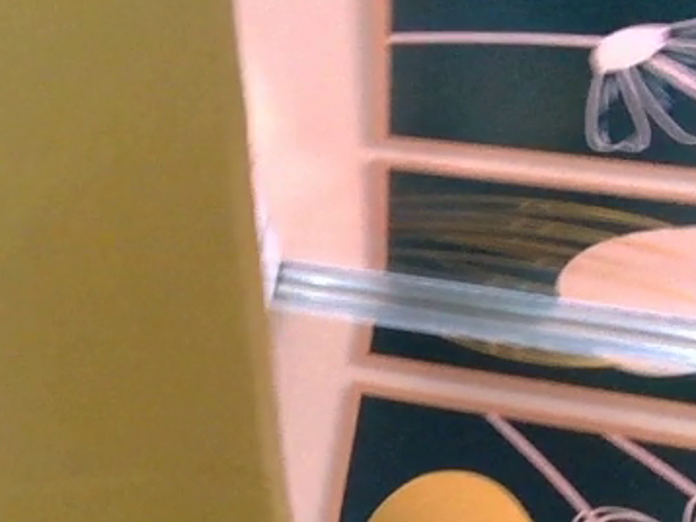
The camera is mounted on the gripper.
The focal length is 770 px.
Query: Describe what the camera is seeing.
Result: A plain mustard-yellow surface fills the left side of the view. To its right is a pale pink frame with dark panels decorated with flower-like and rounded shapes in pink, gold and orange. A shiny silver metal strip runs across the middle panel toward the right edge.
Query: Between the surface at <620, 111> and the point near <90, 312>, how far is it?
Result: ~50.8 cm
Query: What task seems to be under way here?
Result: It may involve opening or closing a drawer, since the metal strip looks like a drawer slide, but the photo doesn't make it certain.
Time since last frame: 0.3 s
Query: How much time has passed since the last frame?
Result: 0.3 seconds
